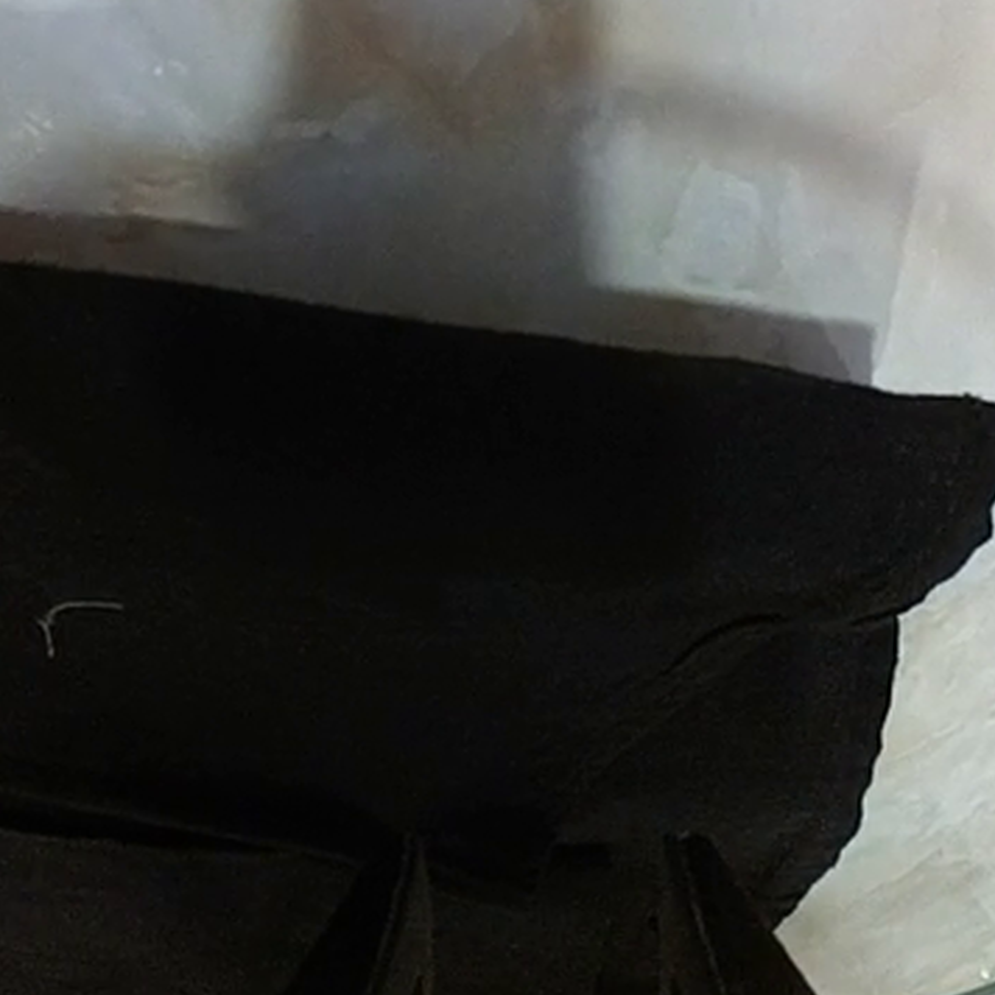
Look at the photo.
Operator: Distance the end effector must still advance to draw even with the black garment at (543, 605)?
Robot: Looking down the gripper's axis, the fingertips are behind the black garment at (543, 605) by 0.037 m.
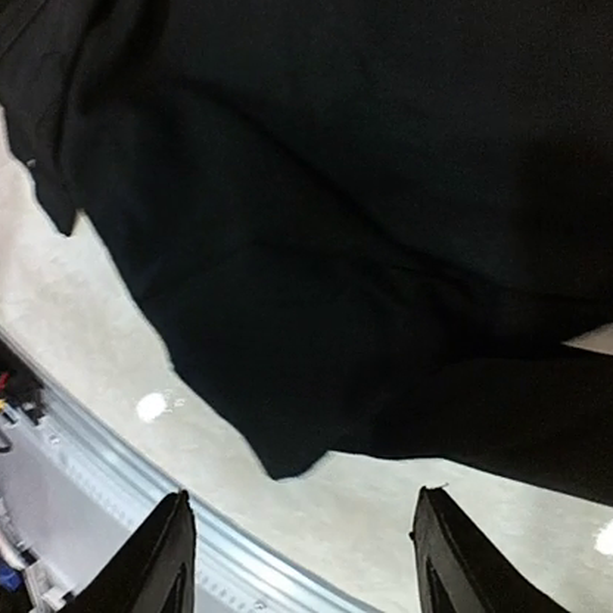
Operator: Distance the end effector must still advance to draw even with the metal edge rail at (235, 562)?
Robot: Looking down the gripper's axis, the fingertips are behind the metal edge rail at (235, 562) by 0.176 m.
